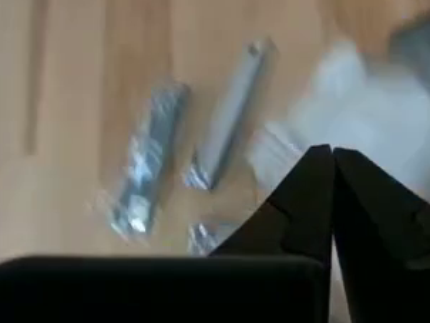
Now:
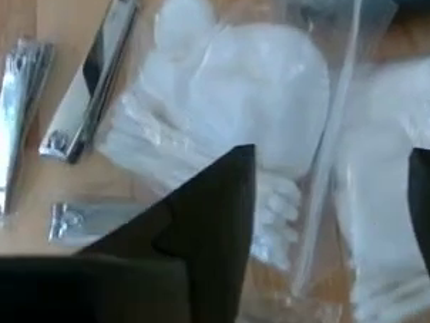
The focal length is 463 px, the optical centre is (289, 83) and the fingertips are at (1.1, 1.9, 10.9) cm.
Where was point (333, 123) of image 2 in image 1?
out of view
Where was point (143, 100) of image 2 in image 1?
[289, 134]
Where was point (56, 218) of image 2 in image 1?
[197, 235]
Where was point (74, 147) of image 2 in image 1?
[212, 176]
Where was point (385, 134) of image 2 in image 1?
out of view
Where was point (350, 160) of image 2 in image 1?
out of view
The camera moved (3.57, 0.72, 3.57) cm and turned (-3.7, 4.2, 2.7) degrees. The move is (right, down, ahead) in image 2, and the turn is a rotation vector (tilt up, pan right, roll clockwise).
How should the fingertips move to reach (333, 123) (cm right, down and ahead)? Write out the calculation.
In image 1: out of view, so can't triangulate
Depth ~ 14.6 cm
Right of the camera = (x - centre x) * depth / focal length = (333 - 289) * 14.6 / 463 = 1.4 cm
Down from the camera = (y - centre y) * depth / focal length = (123 - 83) * 14.6 / 463 = 1.3 cm
Offset = (right, down, depth) - fingertips = (1.4, 1.3, 14.6) - (1.1, 1.9, 10.9) = (0.3, -0.6, 3.7) cm
Between the fingers? no
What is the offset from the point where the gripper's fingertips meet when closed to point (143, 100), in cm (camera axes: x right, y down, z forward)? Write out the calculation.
In image 1: (289, 134)
Lens distortion: small
Without the rotation = (289, 134) rotated by (3.7, -4.2, -2.7) degrees = (257, 105)
Disparity in x = 257 - 143 = 114 px
Pixels from centre = 257 - 289 = -32 px
Depth = (focal length * move right - pixels from centre * move ahead) / disparity = (463 * 3.57 - (-32) * 3.57) / 114 = (1652.91 - (-114.24)) / 114 = 1767.15 / 114 = 15.5 cm
Right of the camera = (x - centre x) * depth / focal length = (143 - 289) * 15.5 / 463 = -4.9 cm
Down from the camera = (y - centre y) * depth / focal length = (100 - 83) * 15.5 / 463 = 0.6 cm
Offset = (right, down, depth) - fingertips = (-4.9, 0.6, 15.5) - (1.1, 1.9, 10.9) = (-6.0, -1.3, 4.6) cm
Between the fingers? no
